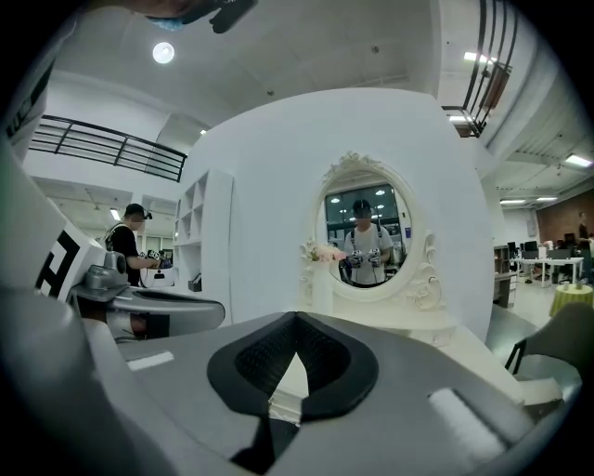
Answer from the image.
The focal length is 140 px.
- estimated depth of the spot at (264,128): 1029 millimeters.
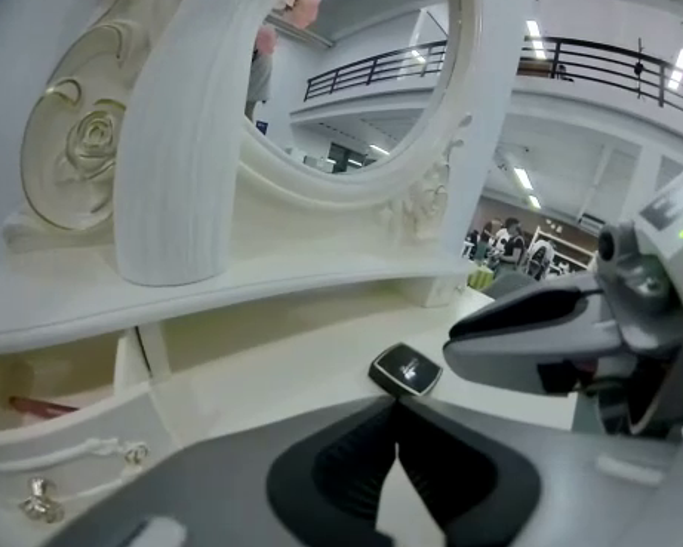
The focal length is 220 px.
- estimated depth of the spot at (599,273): 80 millimeters.
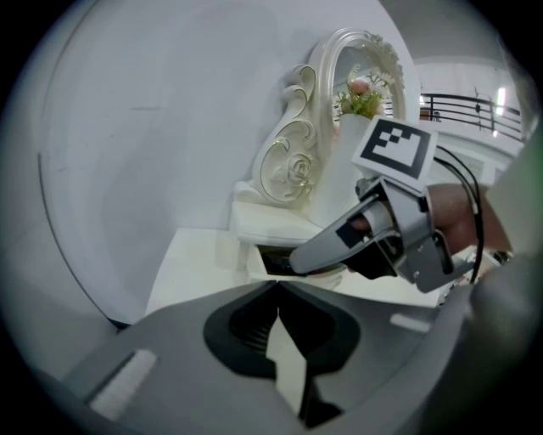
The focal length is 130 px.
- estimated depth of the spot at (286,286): 96 millimeters.
